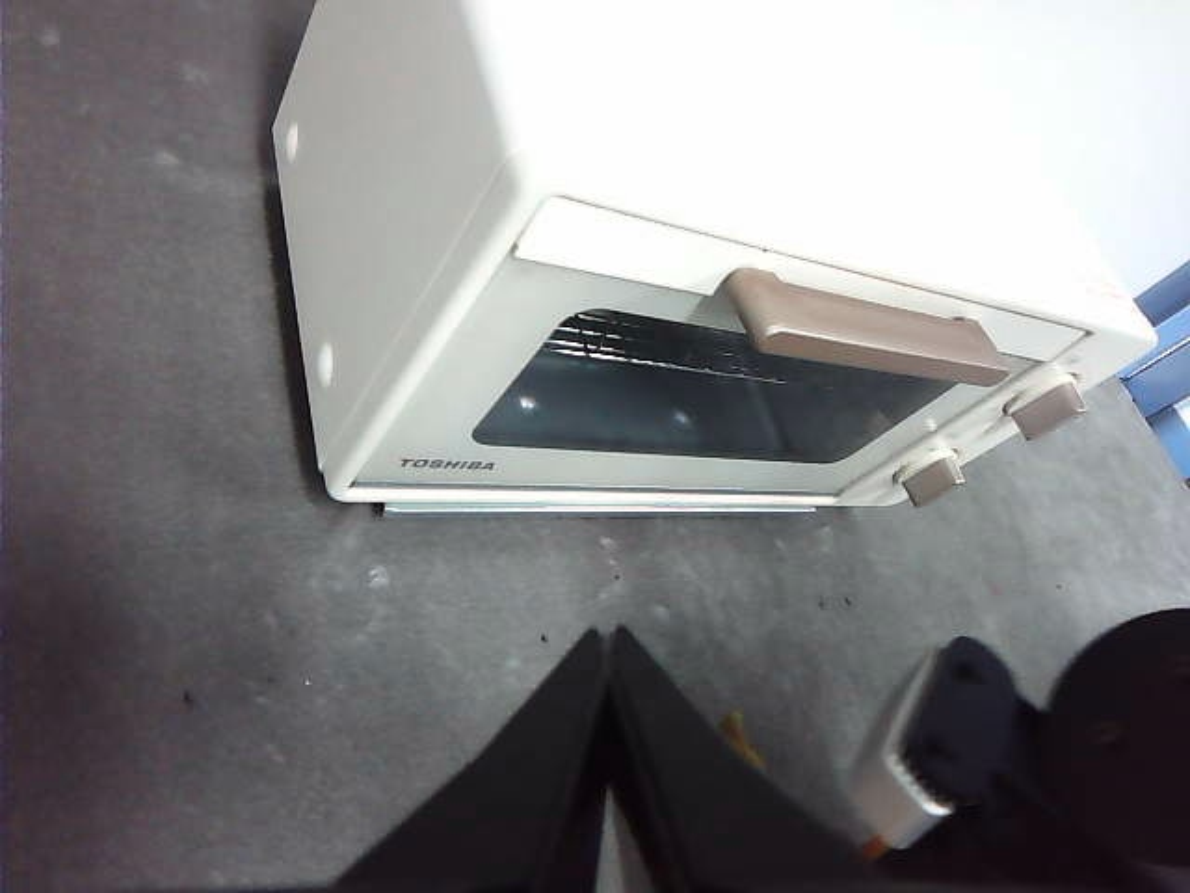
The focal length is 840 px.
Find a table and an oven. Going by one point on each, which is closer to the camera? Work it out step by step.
Table: pixel (170, 560), depth ≈ 31.5 cm
Oven: pixel (430, 317), depth ≈ 25.6 cm
Comparison: 25.6 < 31.5
Answer: oven
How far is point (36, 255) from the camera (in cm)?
35.0
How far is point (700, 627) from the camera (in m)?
0.437
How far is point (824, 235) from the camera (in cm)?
27.2
